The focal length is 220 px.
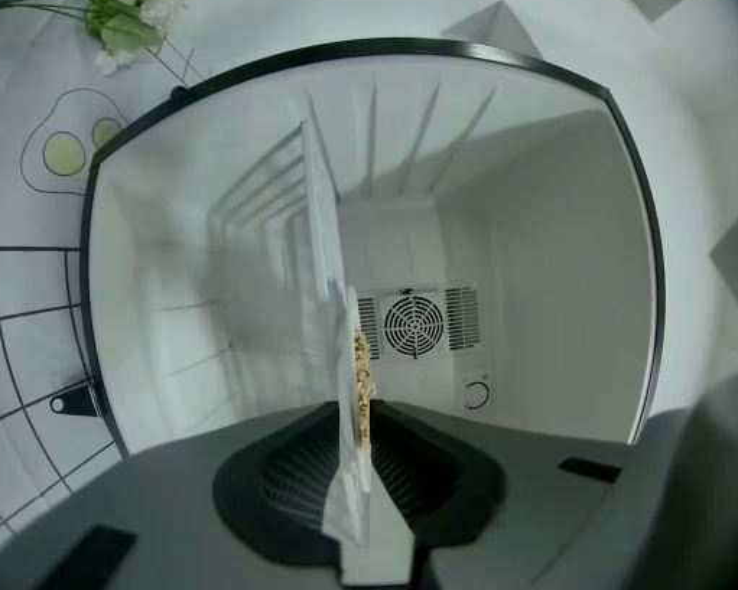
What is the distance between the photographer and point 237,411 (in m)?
0.229

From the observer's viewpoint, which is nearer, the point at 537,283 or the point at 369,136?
the point at 369,136

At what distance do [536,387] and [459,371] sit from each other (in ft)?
0.342

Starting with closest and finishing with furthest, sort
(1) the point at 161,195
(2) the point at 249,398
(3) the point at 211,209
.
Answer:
(1) the point at 161,195 → (3) the point at 211,209 → (2) the point at 249,398

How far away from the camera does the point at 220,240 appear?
240mm

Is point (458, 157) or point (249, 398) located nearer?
point (458, 157)

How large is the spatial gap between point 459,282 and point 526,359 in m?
0.132

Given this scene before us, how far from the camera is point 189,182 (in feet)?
0.471

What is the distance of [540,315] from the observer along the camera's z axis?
0.211 m

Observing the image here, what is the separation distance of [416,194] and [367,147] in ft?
0.390

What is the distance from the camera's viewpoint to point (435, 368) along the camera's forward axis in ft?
0.958

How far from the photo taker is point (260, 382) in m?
0.274

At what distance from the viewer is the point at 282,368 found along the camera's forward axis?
0.919ft

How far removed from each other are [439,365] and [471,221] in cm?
20.7

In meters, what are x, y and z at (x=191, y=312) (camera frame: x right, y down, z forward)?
(-0.184, 0.017, 0.185)

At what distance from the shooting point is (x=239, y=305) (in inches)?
10.37

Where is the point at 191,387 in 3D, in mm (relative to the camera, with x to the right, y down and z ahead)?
(-175, 93, 167)
